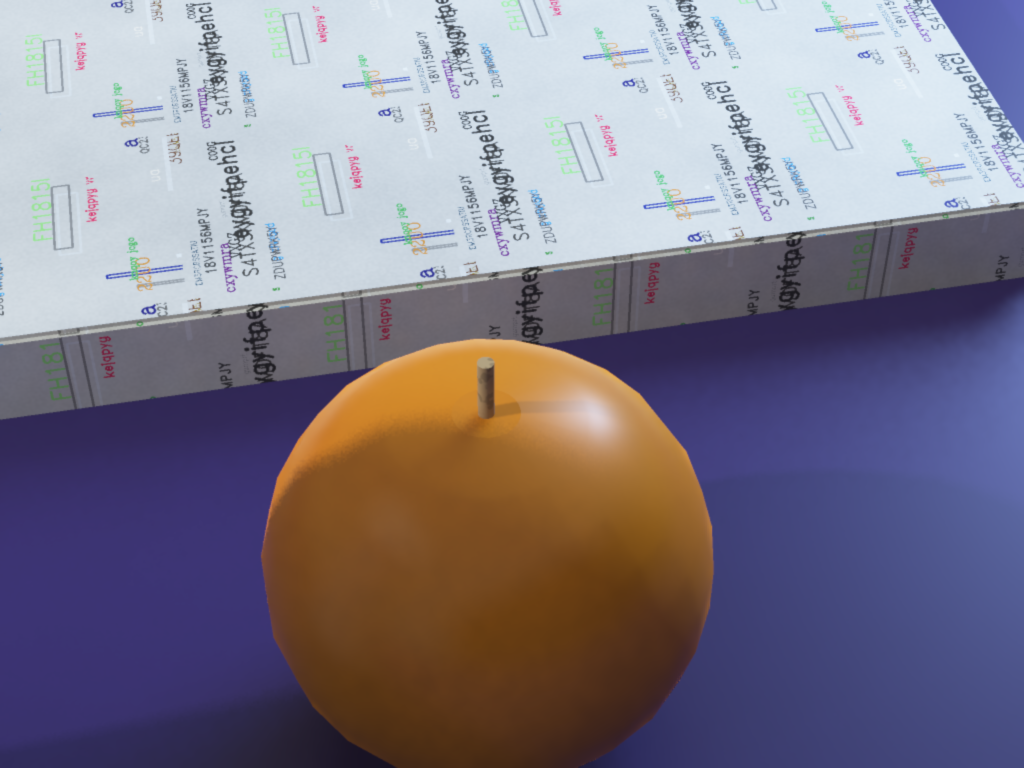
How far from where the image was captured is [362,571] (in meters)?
0.276

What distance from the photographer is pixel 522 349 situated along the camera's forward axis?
300mm

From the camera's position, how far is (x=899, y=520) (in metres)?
0.357

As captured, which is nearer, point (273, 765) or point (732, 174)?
point (273, 765)

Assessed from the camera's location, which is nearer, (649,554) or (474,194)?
(649,554)

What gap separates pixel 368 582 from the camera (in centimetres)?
27.6

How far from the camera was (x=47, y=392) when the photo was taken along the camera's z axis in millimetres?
373

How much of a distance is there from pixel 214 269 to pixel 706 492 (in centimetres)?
10.5

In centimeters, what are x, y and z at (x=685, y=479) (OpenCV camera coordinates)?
(2.6, 1.5, 29.4)

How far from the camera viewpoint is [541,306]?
1.260 ft

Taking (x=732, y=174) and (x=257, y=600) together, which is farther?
(x=732, y=174)

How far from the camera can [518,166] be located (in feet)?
1.315

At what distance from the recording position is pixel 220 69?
1.398ft

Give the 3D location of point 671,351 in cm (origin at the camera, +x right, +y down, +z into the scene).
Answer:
(3.2, -0.7, 39.0)

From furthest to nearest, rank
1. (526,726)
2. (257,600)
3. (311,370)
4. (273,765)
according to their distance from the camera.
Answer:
(311,370) > (257,600) > (273,765) > (526,726)

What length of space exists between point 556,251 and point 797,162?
0.058 metres

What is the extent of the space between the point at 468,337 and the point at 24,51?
0.418ft

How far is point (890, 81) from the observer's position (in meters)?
0.423

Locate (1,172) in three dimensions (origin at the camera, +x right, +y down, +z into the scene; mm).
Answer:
(-106, -44, 399)

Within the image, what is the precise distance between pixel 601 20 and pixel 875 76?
0.063m

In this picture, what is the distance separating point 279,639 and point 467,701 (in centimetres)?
3.7

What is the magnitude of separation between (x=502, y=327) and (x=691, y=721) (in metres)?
0.097

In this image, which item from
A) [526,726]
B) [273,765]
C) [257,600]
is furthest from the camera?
[257,600]
